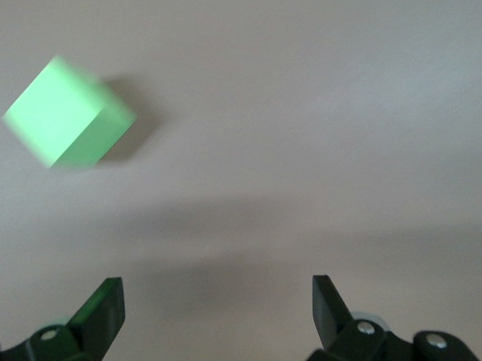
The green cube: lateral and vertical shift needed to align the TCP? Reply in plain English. That's 122 mm to the left and 86 mm up.
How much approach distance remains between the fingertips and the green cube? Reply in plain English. Looks like 96 mm.
